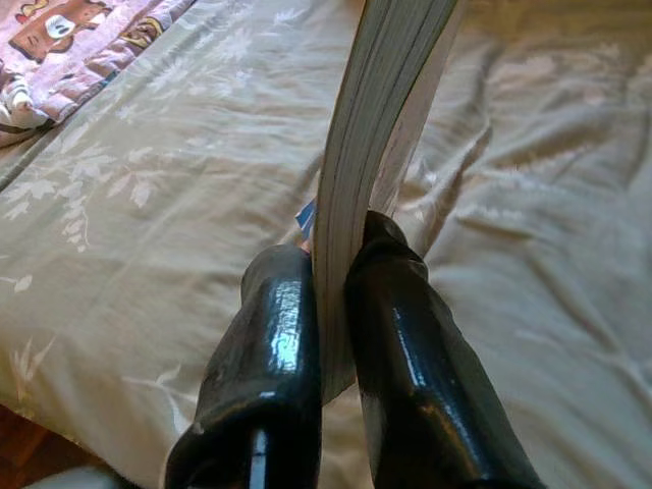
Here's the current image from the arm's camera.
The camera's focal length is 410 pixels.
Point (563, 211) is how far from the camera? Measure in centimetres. 32.4
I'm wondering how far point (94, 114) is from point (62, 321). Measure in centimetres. 35.4
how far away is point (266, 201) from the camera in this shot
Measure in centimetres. 41.0
